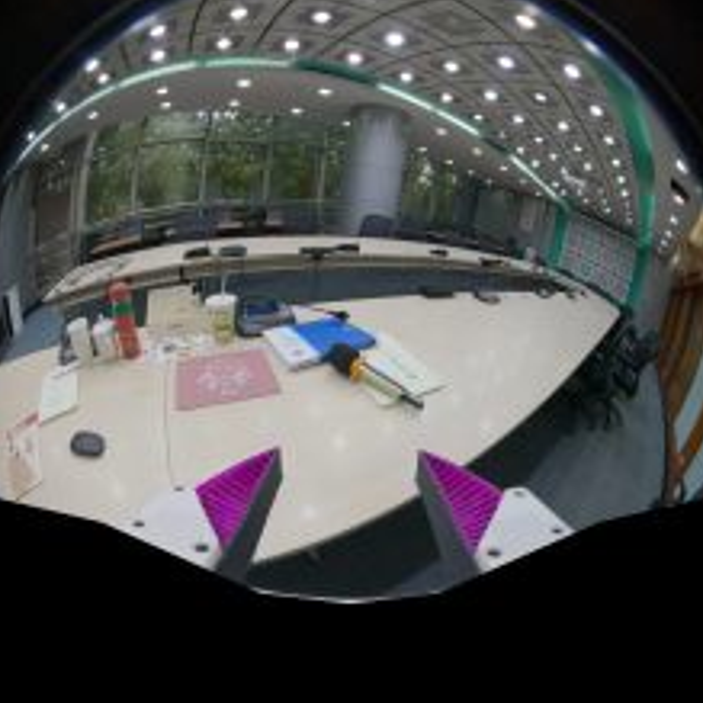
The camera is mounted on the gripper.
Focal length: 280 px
Along the viewing direction, how far away is the red container seen at [123, 329]? Roughly is fine. Say it as you would aloud.
=> Fifty-nine centimetres.
Which one is more distant from the lens: the spot at [428, 187] or the large white table seen at [377, 441]?
=> The spot at [428, 187].
What's the range from the camera to the pink mat seen at [226, 380]? Roughly is fine. Say it as you would aloud.
=> Sixty-four centimetres.
The spot at [261, 171] or the spot at [396, 447], which one's closer?
=> The spot at [396, 447].
When you look at this photo, can you tell me which of the two, the spot at [146, 451] or the spot at [572, 258], is positioned farther away from the camera that took it?
=> The spot at [572, 258].
Find the distance between the large white table seen at [377, 441] and the spot at [396, 447]. Roughly is fine. Say it as you would aloud.
=> Four centimetres.
From this vantage point, how far off is the spot at [261, 434]? Roughly is fine. Say it as you would aloud.
=> Fifty-two centimetres.
